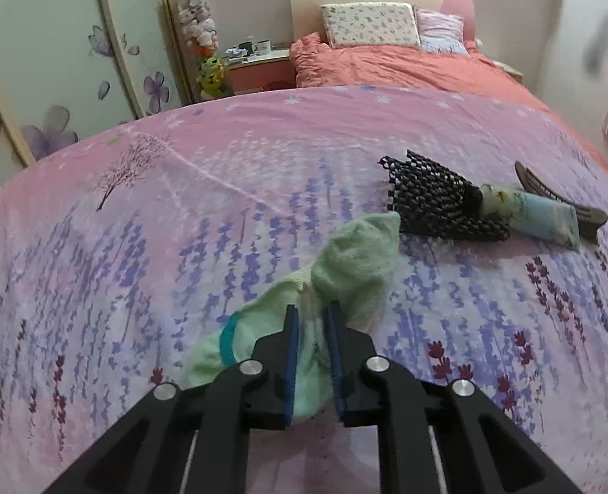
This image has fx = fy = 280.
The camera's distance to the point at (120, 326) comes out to 13.3 cm.
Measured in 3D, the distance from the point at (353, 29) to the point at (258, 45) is 65.8 cm.
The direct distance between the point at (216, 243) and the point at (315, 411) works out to 11.4 cm.
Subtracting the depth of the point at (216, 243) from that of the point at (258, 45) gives 139.3 cm.
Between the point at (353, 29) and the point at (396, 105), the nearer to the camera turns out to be the point at (396, 105).
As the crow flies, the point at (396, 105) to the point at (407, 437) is 32.6 cm.
